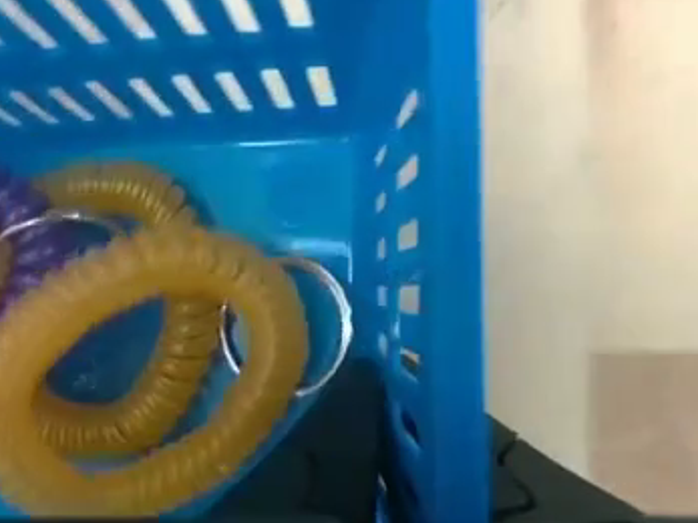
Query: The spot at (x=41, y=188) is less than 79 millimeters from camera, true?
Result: No
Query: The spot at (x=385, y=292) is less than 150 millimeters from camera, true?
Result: Yes
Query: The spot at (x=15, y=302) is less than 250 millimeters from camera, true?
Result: Yes
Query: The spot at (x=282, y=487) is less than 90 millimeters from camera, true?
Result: Yes
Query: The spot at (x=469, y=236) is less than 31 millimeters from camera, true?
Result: No
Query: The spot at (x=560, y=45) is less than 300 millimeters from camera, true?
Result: Yes
